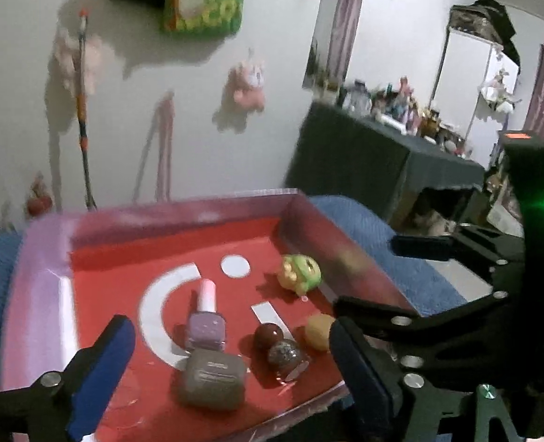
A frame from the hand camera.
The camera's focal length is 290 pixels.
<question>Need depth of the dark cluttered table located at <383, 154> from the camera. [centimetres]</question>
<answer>116.9</answer>
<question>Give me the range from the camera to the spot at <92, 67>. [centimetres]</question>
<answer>82.0</answer>
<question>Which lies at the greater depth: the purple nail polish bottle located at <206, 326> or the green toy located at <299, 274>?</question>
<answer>green toy</answer>
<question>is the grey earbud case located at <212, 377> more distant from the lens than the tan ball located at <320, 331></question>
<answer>No</answer>
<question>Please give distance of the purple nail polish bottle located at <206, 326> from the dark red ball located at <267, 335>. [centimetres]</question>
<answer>5.2</answer>
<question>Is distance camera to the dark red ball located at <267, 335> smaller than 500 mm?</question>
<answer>Yes</answer>
